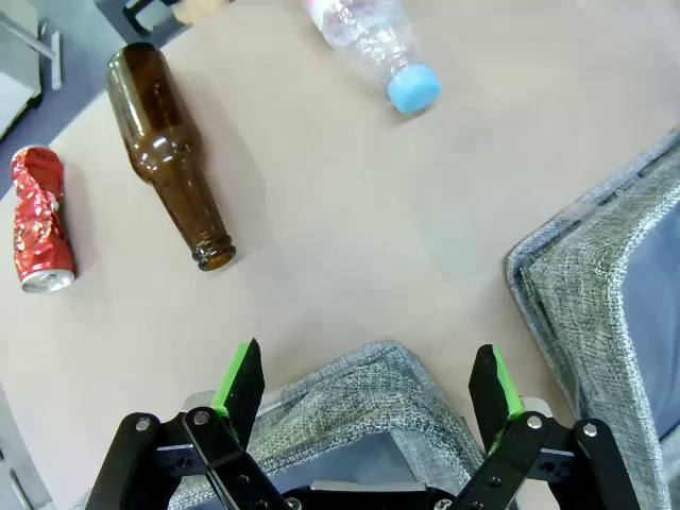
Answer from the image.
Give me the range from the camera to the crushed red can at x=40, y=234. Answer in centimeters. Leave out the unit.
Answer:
24.8
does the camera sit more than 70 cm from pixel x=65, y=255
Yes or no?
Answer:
No
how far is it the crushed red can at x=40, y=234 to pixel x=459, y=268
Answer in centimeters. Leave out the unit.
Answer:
32.2
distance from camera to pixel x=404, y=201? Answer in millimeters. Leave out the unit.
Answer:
244
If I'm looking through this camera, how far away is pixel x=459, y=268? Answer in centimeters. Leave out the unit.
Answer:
23.5
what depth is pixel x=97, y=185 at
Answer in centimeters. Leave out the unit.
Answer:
28.6
